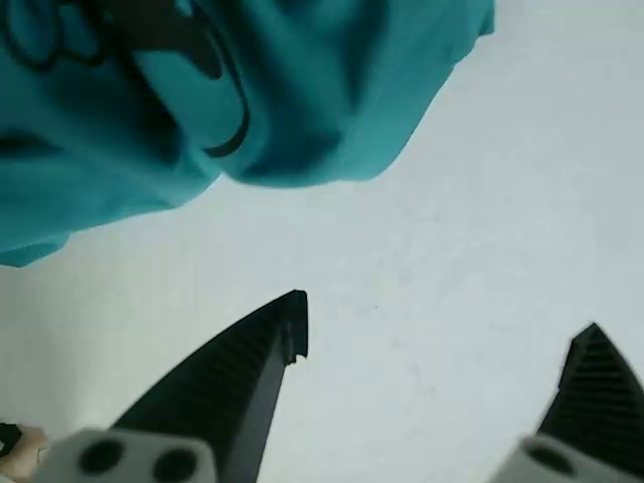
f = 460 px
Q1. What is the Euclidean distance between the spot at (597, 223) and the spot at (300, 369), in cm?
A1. Roughly 16.9cm.

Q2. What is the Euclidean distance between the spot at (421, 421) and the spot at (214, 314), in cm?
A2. Roughly 13.2cm.

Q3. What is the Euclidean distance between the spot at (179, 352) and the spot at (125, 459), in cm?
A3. Roughly 16.4cm.

